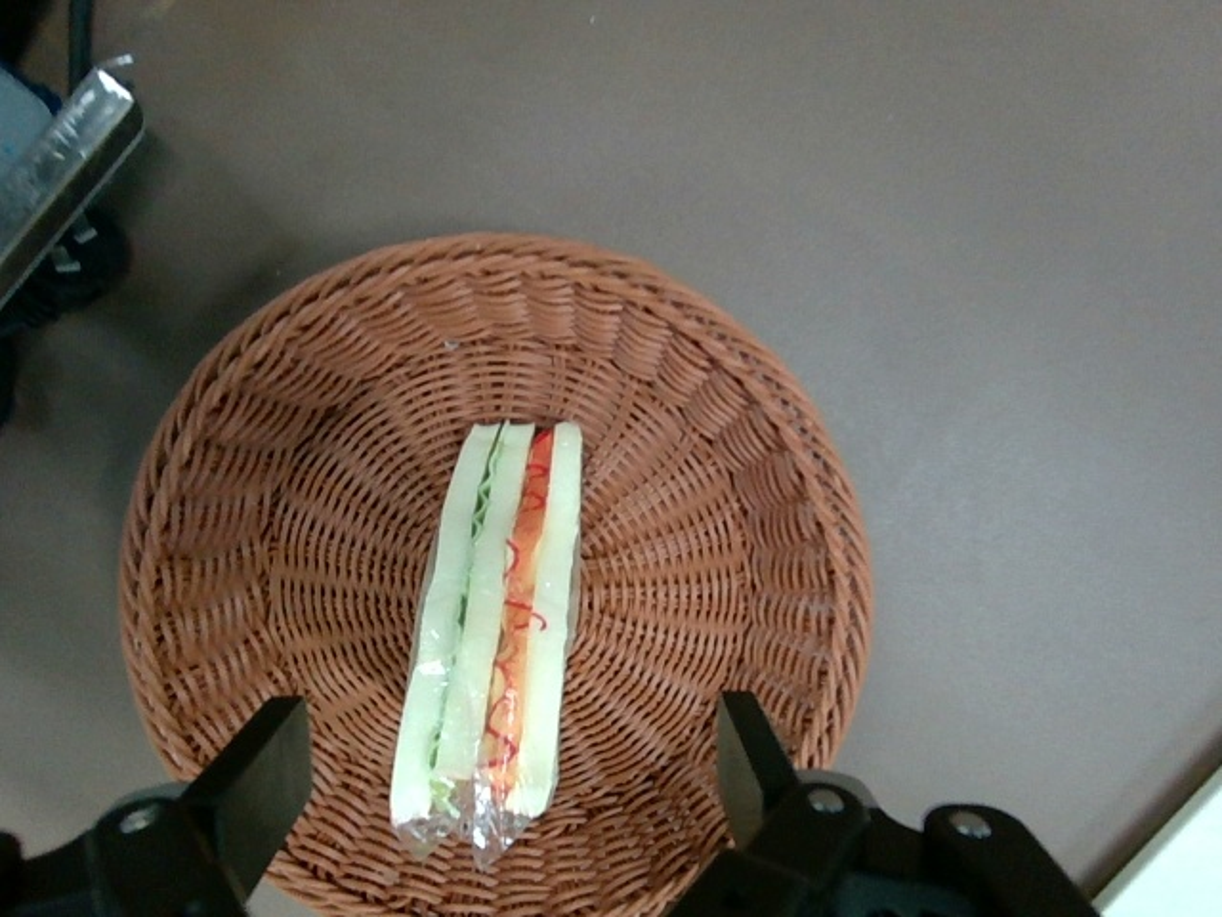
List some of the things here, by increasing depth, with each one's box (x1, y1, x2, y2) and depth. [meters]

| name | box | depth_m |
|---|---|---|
| wrapped sandwich | [390, 422, 582, 864] | 0.224 |
| brown wicker basket | [120, 235, 871, 917] | 0.323 |

